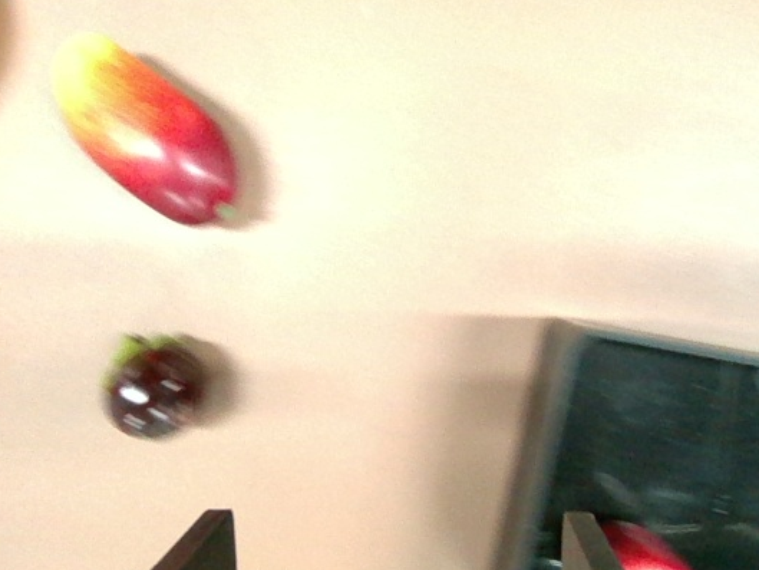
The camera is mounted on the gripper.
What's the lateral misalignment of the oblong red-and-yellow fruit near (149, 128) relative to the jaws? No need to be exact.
6 inches to the left
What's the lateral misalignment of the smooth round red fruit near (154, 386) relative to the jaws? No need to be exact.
6 inches to the left
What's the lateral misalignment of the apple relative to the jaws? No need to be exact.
6 inches to the right
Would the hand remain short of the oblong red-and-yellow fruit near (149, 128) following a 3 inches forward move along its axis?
Yes
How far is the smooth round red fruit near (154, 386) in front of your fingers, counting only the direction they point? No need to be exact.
7 inches
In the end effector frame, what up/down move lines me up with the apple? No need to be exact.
4 inches down
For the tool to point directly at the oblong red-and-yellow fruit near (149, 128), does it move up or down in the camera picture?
Up
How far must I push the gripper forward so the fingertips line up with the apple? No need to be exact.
7 inches
